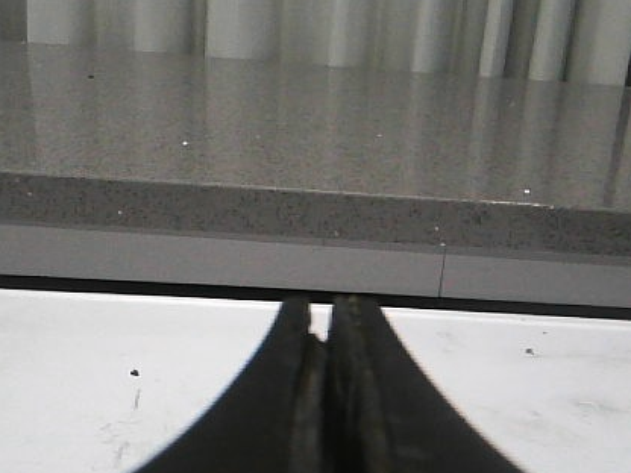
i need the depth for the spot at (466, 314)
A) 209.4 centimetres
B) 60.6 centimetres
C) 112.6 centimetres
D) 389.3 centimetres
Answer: B) 60.6 centimetres
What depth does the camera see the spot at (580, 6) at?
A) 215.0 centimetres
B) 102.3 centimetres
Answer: B) 102.3 centimetres
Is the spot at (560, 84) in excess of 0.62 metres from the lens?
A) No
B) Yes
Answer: B) Yes
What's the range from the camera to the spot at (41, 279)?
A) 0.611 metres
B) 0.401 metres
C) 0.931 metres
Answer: A) 0.611 metres
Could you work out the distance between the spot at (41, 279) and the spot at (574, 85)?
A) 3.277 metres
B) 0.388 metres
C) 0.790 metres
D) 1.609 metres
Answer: C) 0.790 metres
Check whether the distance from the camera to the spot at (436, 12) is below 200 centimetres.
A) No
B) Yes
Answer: B) Yes
